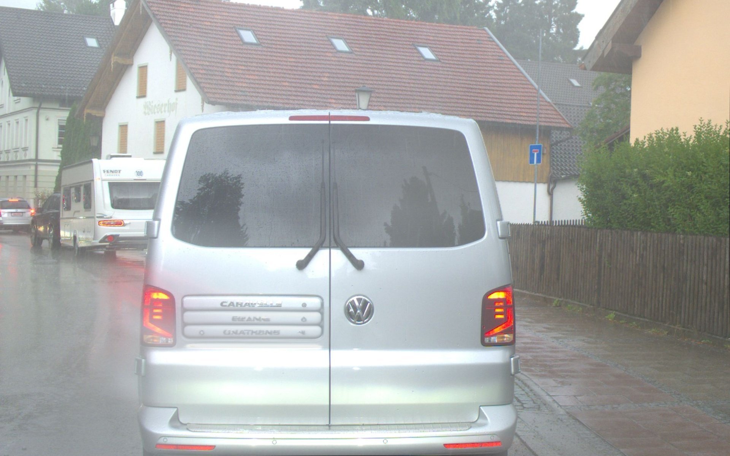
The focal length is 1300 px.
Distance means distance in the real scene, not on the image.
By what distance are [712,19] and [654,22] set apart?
1261 millimetres

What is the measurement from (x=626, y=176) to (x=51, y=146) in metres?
56.8

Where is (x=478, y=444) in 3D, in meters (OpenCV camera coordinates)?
(0.52, 0.99, 5.88)

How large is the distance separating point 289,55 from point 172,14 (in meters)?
4.67

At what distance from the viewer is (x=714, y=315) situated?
43.6ft

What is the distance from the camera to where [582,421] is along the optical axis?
5837 mm

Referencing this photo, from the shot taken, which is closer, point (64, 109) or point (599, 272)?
point (599, 272)

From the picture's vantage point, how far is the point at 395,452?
19.1 ft

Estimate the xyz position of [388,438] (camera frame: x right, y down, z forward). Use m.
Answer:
(0.11, 0.97, 5.90)

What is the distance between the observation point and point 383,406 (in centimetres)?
590

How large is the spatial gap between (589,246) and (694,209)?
3240mm

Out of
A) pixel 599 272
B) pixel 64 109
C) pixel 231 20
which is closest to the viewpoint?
pixel 599 272

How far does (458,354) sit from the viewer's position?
19.5 ft

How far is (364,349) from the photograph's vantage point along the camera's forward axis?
5.90m

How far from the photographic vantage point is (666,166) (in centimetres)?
1465

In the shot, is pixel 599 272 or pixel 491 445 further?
pixel 599 272

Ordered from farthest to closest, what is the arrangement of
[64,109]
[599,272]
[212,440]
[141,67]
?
[64,109], [141,67], [599,272], [212,440]

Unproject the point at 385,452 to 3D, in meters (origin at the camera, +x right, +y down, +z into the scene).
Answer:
(0.10, 1.02, 5.82)

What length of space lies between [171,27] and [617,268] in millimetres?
34668

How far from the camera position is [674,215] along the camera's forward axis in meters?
14.9

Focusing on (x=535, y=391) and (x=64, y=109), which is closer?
(x=535, y=391)

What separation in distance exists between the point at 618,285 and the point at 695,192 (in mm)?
2373

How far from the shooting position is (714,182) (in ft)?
45.2
